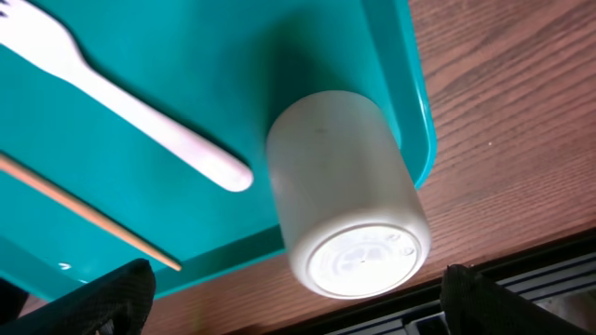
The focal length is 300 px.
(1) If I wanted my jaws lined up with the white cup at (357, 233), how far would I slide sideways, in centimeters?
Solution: Should be 2.2 cm to the right.
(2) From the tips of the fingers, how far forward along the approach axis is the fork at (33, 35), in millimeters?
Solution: 74 mm more.
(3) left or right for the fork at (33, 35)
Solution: Left.
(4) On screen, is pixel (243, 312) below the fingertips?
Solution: Yes.
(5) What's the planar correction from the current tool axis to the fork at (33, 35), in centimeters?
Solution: Move 11.6 cm to the left and 6.6 cm up.
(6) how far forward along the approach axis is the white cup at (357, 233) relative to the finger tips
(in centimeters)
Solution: Close to 1.6 cm.
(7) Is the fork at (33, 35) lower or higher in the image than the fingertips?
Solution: The fork at (33, 35) is higher in the image.
